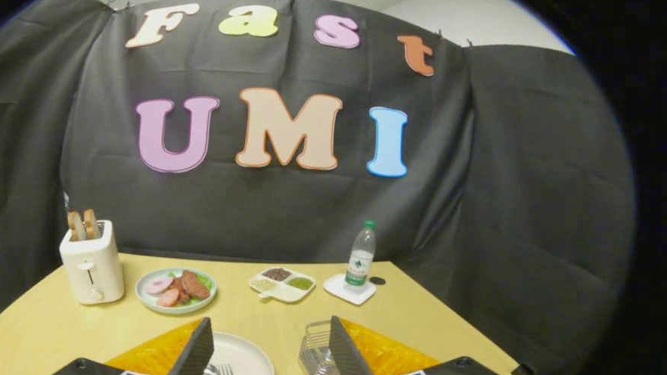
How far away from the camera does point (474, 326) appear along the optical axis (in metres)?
0.810

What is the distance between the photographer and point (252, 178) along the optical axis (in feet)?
2.610

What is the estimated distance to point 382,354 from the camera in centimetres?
8.5

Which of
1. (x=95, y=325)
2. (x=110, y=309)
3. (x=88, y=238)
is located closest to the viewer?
(x=95, y=325)

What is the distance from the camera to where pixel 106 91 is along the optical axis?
0.580 meters

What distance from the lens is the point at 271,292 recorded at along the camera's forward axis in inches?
22.08

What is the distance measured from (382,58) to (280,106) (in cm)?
51.8

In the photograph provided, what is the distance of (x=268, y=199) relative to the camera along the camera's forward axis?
0.819m

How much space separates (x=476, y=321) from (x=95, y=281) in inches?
53.46

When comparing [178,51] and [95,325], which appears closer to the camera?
[95,325]

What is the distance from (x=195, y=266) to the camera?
0.649 m

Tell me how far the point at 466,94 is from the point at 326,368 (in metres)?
1.313

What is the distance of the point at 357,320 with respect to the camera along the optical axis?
490 millimetres

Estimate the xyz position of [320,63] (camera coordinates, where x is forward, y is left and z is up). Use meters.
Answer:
(0.831, 0.020, 0.539)

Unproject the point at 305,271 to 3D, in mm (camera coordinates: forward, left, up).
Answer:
(745, 82, -304)

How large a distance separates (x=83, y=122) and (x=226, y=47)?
25.61 inches

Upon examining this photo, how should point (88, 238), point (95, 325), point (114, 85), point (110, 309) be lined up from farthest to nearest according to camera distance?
point (114, 85)
point (88, 238)
point (110, 309)
point (95, 325)

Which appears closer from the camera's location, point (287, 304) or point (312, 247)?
point (287, 304)

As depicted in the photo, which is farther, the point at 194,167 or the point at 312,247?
the point at 312,247

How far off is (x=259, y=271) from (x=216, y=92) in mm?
707

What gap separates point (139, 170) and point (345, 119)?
76.3 cm

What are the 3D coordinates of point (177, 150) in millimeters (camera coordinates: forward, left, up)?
(707, 509, 165)

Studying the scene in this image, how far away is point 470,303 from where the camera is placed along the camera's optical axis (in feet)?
2.913
